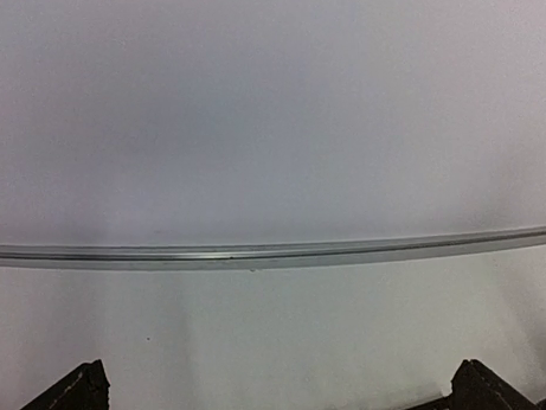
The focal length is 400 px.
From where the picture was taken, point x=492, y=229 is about 24.5in away.
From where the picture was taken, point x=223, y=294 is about 17.0in away.
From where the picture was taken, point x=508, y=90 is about 16.0in away.
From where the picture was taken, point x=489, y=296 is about 19.6in away.
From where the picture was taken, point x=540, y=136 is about 18.8in away.
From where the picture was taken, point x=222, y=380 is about 14.2in away.
